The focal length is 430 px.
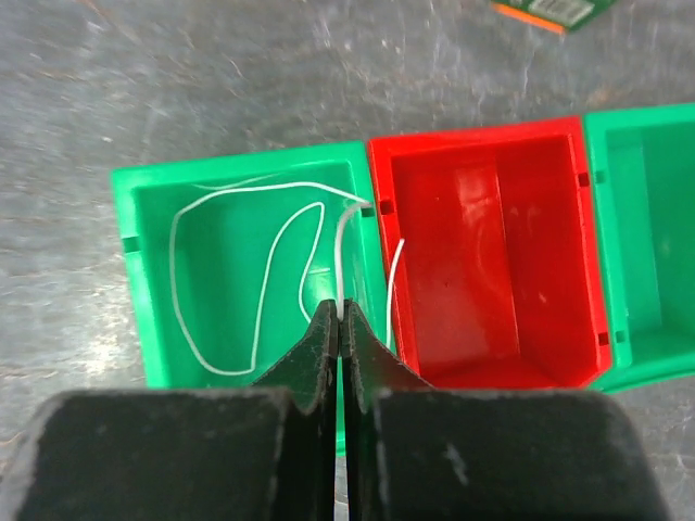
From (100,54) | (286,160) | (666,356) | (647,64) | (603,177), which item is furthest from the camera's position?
(647,64)

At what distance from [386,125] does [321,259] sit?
0.102 meters

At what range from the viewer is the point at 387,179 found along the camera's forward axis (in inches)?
8.22

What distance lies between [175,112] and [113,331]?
0.473ft

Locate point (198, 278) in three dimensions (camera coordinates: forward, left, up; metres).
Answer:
(0.268, 0.093, -0.011)

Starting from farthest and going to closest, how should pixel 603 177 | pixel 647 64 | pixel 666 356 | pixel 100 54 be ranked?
pixel 647 64 → pixel 666 356 → pixel 100 54 → pixel 603 177

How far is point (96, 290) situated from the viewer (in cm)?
26.3

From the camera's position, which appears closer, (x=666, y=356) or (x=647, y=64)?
(x=666, y=356)

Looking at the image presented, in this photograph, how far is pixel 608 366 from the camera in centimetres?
23.5

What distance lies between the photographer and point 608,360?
0.234 metres

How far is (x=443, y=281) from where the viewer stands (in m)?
0.296

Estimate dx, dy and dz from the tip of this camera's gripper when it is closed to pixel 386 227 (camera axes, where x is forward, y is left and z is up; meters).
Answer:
(0.060, -0.022, 0.035)

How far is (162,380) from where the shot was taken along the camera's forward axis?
19.5 centimetres

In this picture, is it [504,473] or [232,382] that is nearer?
[504,473]

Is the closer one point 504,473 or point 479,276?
point 504,473

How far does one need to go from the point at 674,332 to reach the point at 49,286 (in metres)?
0.430

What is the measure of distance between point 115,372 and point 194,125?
16.5 cm

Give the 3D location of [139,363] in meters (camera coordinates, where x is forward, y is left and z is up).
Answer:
(0.269, 0.131, -0.065)

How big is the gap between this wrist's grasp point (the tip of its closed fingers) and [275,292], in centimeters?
13.5

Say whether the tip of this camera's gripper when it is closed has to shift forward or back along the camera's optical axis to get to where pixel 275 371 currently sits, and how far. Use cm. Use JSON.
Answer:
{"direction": "back", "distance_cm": 6.1}

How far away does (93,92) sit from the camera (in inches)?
10.24

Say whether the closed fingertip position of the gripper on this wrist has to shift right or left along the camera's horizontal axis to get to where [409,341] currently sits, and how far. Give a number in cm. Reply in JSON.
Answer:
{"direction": "right", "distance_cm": 3.5}

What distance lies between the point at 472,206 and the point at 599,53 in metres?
0.155

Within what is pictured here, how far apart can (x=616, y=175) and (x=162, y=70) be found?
328 millimetres

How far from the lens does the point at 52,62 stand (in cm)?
25.6

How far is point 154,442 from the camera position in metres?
0.032

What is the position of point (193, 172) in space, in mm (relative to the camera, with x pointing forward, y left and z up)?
(195, 70, 41)
